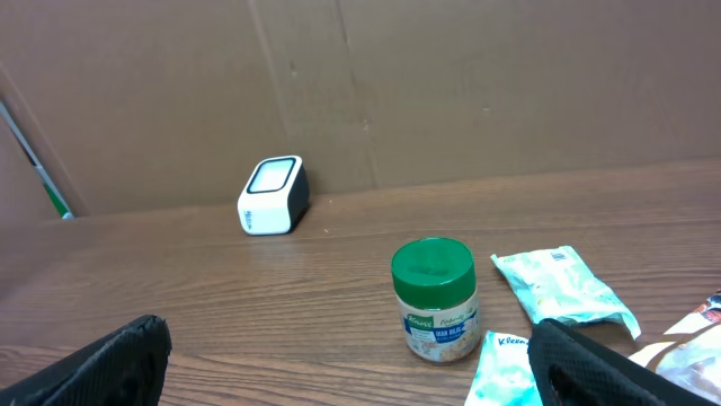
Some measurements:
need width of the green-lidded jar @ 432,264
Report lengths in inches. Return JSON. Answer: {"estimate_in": 2.3}
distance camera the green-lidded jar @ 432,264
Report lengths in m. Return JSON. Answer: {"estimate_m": 0.285}
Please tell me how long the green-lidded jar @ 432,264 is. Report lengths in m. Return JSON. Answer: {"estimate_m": 0.101}
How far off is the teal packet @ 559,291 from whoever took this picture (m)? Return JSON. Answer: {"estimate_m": 0.307}
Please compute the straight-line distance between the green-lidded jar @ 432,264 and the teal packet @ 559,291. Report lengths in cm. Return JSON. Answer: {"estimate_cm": 11.8}
